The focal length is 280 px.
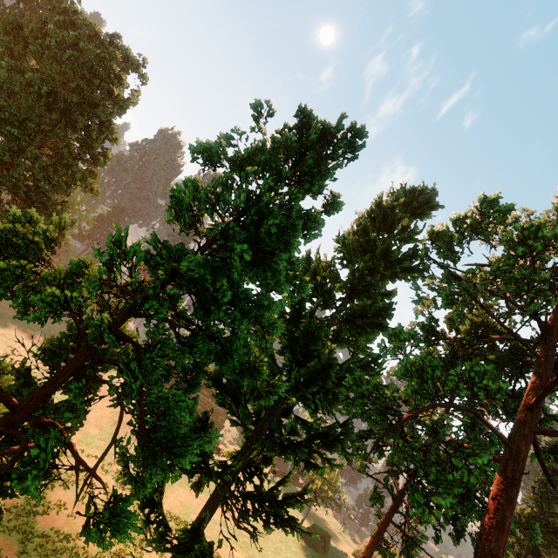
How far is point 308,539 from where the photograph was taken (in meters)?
40.0

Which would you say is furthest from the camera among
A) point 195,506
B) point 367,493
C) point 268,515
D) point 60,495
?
point 367,493

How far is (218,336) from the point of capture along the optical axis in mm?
7504

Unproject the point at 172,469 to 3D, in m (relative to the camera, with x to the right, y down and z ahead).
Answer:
(-2.25, 4.02, 5.88)

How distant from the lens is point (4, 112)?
20.6 m

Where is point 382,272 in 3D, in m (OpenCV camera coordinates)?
(5.73, -0.36, 15.48)

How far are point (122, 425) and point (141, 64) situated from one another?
45050mm

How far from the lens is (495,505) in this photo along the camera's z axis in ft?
34.6

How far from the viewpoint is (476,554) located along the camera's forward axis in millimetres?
10086

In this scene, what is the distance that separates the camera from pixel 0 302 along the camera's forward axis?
148 ft

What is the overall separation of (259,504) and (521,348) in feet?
55.4

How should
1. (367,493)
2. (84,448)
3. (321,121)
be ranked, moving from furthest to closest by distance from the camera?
1. (367,493)
2. (84,448)
3. (321,121)

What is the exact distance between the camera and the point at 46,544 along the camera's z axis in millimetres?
18766

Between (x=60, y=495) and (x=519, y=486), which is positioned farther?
(x=60, y=495)

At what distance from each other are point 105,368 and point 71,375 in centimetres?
800

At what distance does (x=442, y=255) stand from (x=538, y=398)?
701cm

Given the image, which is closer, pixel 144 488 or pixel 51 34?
pixel 144 488

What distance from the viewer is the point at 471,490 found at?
615 inches

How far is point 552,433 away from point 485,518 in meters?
4.40

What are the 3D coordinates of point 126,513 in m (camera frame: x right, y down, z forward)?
(-3.55, 5.46, 6.50)

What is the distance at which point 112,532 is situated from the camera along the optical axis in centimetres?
627

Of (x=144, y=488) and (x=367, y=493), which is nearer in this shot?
(x=144, y=488)

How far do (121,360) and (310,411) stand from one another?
8.91 metres
